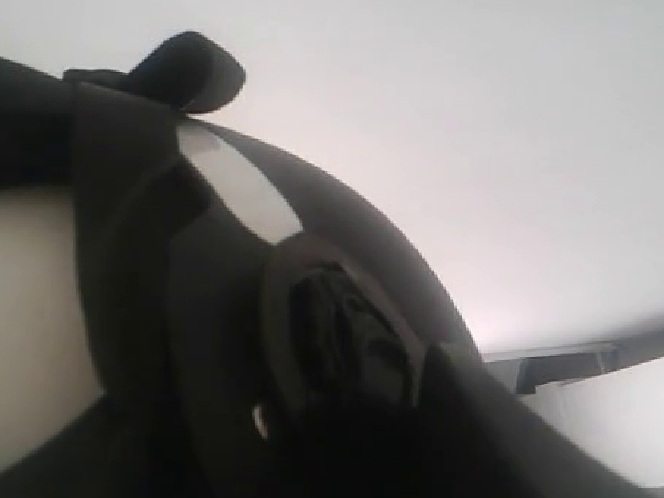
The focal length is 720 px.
**If you measured straight from the point at (323, 158) to the point at (353, 53) with a ruler, what would you get?**
About 189 mm apart.

**Please tell me the depth of the point at (224, 5) as seen from the camera.**
621 mm, roughly.

**Based on this photo, what's the distance between the point at (224, 5) and the point at (315, 145)?**
Close to 255 mm.

**What's the camera-distance offset of the point at (323, 158) beyond the point at (384, 38)?**
That's about 180 mm.

**Report the depth value at the point at (315, 145).**
Looks like 848 mm.

**Range to the point at (353, 53)?**
711 mm.

**What is the distance between the point at (122, 24) and the point at (384, 38), measured point to point?**
The distance is about 246 mm.

